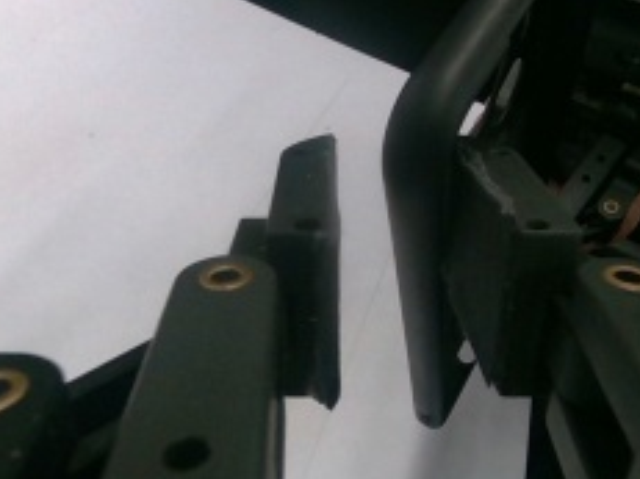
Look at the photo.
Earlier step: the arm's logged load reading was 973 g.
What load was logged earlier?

973 g

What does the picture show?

A close view of a dark robot gripper with its jaws open around part of a smooth, dark, curved object, above a pale surface.

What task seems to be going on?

Gripping a dark, curved object

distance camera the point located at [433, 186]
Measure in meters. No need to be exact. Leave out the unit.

0.10

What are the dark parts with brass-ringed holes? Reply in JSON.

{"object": "robot gripper linkages"}

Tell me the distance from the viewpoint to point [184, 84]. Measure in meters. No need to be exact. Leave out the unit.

0.47

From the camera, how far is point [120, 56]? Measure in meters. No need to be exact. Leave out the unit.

0.47

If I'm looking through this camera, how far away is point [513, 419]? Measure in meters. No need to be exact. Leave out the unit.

0.34

